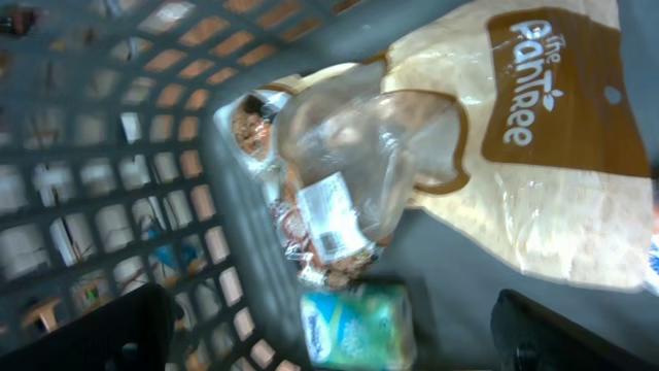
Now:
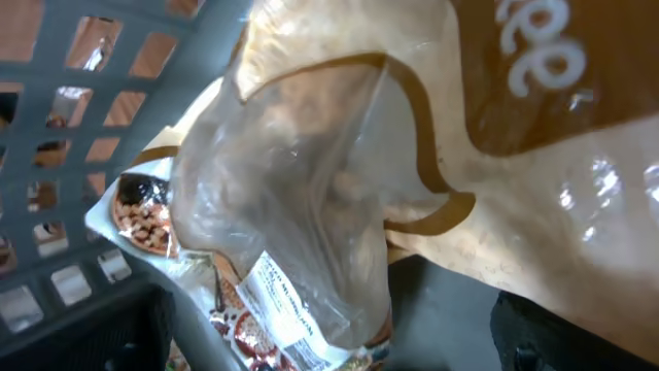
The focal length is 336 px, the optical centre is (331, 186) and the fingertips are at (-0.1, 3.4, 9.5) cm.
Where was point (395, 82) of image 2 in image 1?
[456, 114]
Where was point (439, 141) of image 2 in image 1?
[467, 148]
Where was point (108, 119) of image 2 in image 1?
[244, 57]
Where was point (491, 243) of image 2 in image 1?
[466, 205]
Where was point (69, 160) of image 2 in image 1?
[201, 74]
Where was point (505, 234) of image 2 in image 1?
[475, 201]
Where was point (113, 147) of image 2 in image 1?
[228, 76]
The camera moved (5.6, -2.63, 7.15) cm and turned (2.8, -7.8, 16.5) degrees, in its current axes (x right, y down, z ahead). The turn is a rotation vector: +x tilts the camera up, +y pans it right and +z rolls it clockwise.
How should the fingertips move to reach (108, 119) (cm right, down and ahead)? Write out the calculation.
Match in image 1: (244, 57)
Lens distortion: small
Corrected for the turn = (244, 57) rotated by (-2.8, 7.8, -16.5) degrees = (263, 101)
Shift in x = 263 - 108 = 155 px
Pixels from centre = 263 - 331 = -68 px
Depth = (focal length * move right - pixels from centre * move ahead) / shift = (336 * 5.6 - (-68) * 7.15) / 155 = (1881.6 - (-486.2)) / 155 = 2367.8 / 155 = 15.3 cm
Right of the camera: about -10.3 cm
Down from the camera: about -3.1 cm
From the fingertips = (right, down, depth) - fingertips = (-10.3, -3.1, 15.3) - (-0.1, 3.4, 9.5) = (-10.2, -6.5, 5.8) cm
Between the fingers? no
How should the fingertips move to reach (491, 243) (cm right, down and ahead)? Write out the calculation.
Match in image 1: (466, 205)
Lens distortion: small
Corrected for the turn = (466, 205) rotated by (-2.8, 7.8, -16.5) degrees = (524, 174)
Shift in y = 174 - 243 = -69 px
Pixels from centre = 174 - 186 = -12 px
Depth = (focal length * move down - pixels from centre * move ahead) / shift = (336 * (-2.63) - (-12) * 7.15) / (-69) = (-883.68 - (-85.8)) / (-69) = -797.88 / (-69) = 11.6 cm
Right of the camera = (x - centre x) * depth / focal length = (491 - 331) * 11.6 / 336 = 5.5 cm
Down from the camera = (y - centre y) * depth / focal length = (243 - 186) * 11.6 / 336 = 2.0 cm
From the fingertips = (right, down, depth) - fingertips = (5.5, 2.0, 11.6) - (-0.1, 3.4, 9.5) = (5.6, -1.4, 2.1) cm
Between the fingers? no
